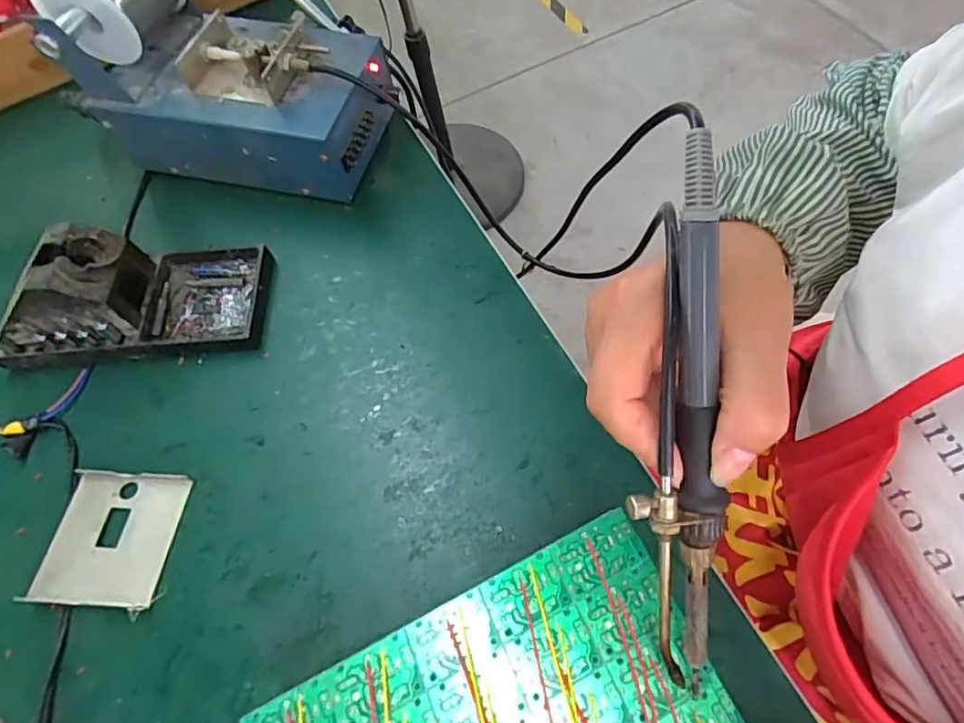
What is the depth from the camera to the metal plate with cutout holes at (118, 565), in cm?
31.5
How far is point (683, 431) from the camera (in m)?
0.193
